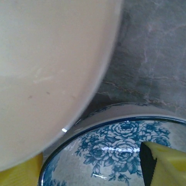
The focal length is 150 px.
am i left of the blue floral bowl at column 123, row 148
yes

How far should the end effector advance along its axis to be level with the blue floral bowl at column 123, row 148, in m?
about 0.033 m

